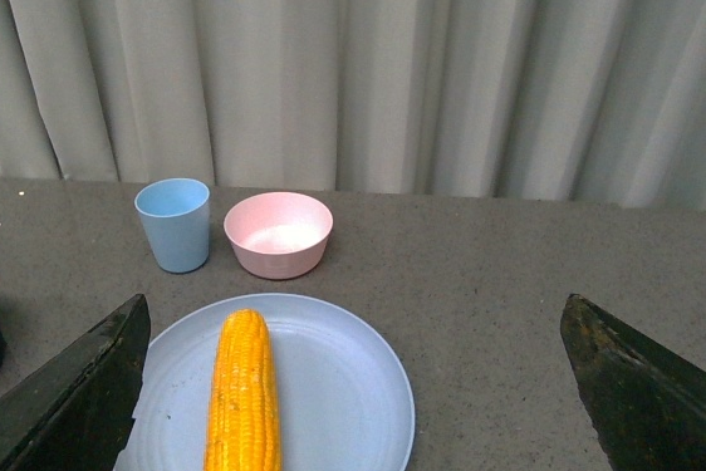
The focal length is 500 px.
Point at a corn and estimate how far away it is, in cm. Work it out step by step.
Location: (244, 401)
Edge pixels: (210, 399), (276, 399)
Span in pixels = 276 − 210 = 66 px
Actual span ≈ 4.7 cm
Distance from the camera = focal length × actual span ÷ span in pixels = 500 × 4.7 ÷ 66 = 35.6 cm
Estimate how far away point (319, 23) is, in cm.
58.7
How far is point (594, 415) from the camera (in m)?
0.089
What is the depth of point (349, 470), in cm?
34.9
